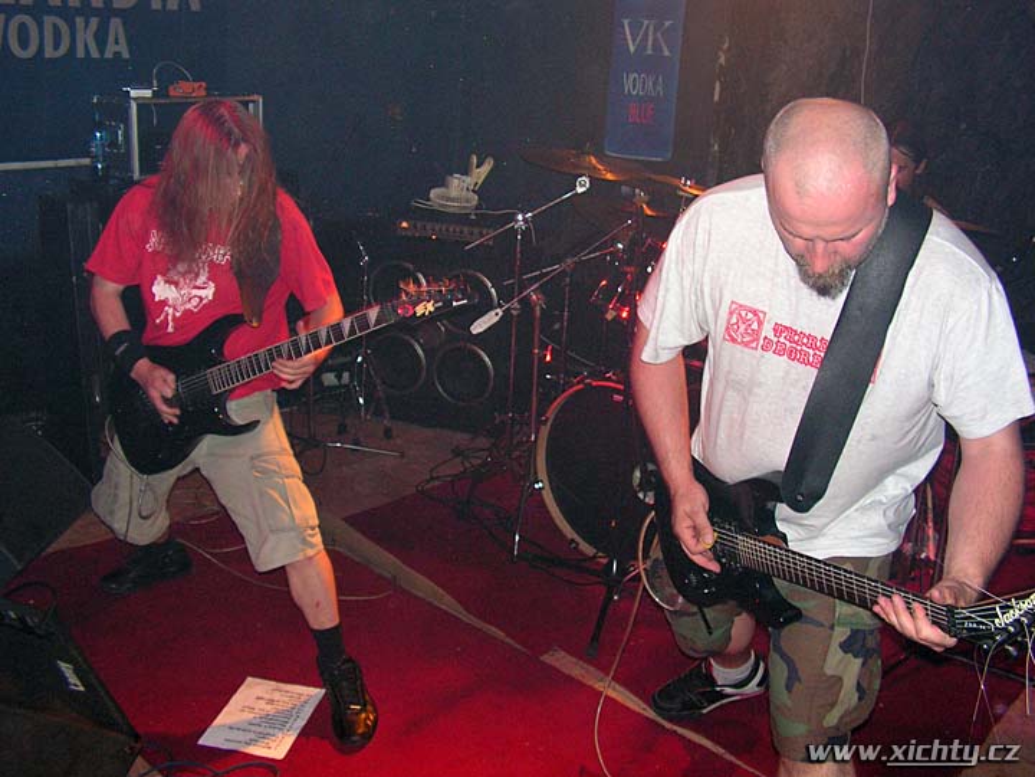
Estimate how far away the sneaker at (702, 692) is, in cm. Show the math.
Opposite edges: (651, 706), (766, 665)
Physical span parallel to the image plane ≈ 31.4 cm
Span in the image = √((766 − 651)² + (706 − 665)²) = 122 px
Focal length ≈ 1080 px
Depth = focal length × physical span ÷ span in the image = 1080 × 31.4 ÷ 122 = 278.0 cm
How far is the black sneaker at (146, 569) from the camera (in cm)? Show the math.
Opposite edges: (100, 581), (189, 555)
Physical span parallel to the image plane ≈ 27.8 cm
Span in the image = √((189 − 100)² + (581 − 555)²) = 93 px
Depth = focal length × physical span ÷ span in the image = 1080 × 27.8 ÷ 93 = 322.8 cm
